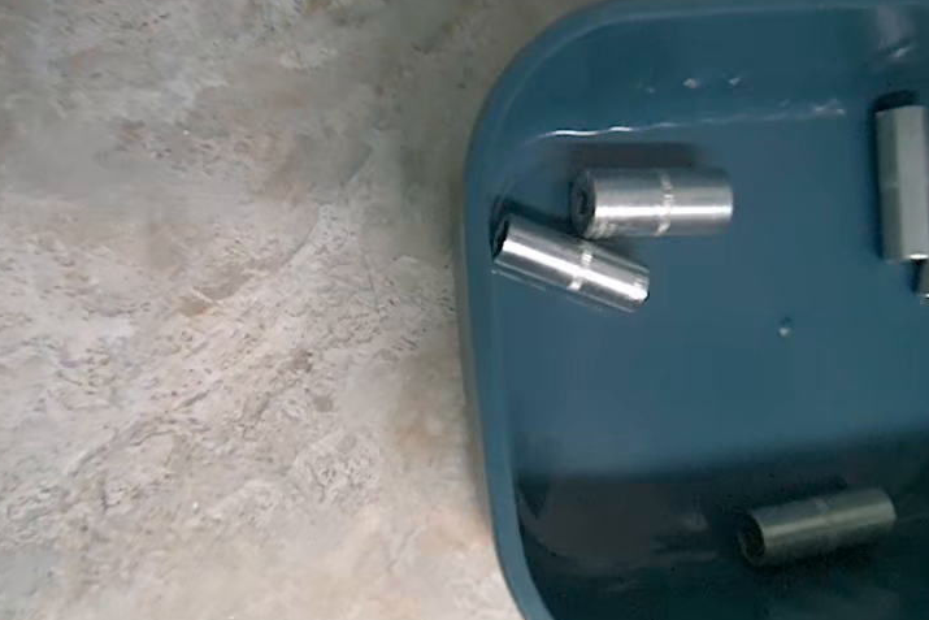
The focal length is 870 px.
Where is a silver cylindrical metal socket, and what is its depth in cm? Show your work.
Location: (632, 202)
Edge pixels: (573, 204), (733, 204)
Size in the image = 733 − 573 = 160 px
Actual size ≈ 5.2 cm
Depth = focal length × actual size ÷ size in the image = 870 × 5.2 ÷ 160 = 28.3 cm
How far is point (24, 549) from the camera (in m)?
0.24
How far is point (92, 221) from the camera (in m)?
0.25
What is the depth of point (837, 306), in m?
0.29
